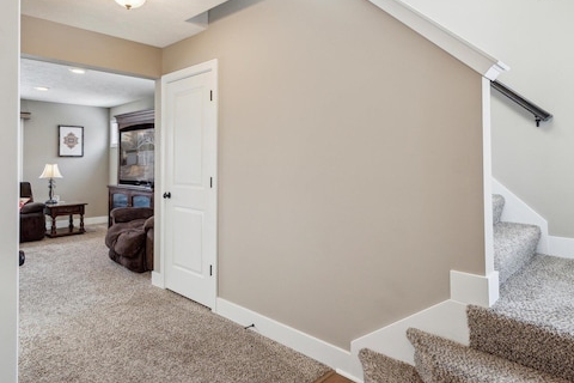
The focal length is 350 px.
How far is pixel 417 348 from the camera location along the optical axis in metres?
1.65

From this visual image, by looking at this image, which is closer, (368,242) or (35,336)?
(368,242)

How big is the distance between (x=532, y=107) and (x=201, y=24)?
2668mm

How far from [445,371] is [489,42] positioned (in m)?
2.24

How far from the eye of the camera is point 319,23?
221 centimetres

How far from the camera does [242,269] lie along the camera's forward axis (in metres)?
2.85

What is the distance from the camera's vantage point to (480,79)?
1516mm

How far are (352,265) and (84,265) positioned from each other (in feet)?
12.9

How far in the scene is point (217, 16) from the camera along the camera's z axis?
299 centimetres

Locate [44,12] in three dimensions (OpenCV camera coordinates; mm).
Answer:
(-1865, -1394, 2835)

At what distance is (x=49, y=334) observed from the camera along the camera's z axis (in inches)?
108

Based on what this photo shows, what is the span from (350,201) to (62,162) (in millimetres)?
7419

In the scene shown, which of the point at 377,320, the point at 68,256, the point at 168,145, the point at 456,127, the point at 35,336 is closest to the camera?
the point at 456,127

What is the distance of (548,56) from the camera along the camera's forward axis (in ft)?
7.00

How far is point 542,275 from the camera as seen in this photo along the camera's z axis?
1858 millimetres

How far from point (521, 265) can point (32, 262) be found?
5425 millimetres

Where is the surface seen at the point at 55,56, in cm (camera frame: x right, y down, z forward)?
(-190, -112, 303)

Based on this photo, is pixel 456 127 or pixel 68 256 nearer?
pixel 456 127

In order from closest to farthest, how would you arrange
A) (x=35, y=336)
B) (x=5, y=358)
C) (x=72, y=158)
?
(x=5, y=358), (x=35, y=336), (x=72, y=158)

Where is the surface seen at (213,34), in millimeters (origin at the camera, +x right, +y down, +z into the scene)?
(-626, -1369, 3049)

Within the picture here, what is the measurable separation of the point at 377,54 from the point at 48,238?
6.55m

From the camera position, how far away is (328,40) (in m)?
2.17

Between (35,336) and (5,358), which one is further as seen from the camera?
(35,336)
